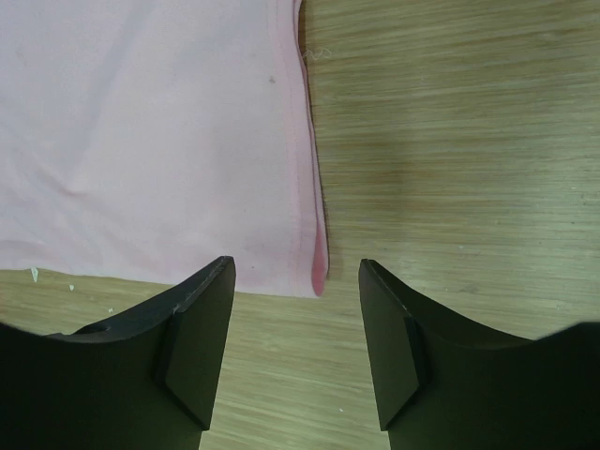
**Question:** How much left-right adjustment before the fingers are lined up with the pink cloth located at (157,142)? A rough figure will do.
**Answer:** 4 in to the left

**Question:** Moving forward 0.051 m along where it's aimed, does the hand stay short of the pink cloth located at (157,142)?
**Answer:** Yes

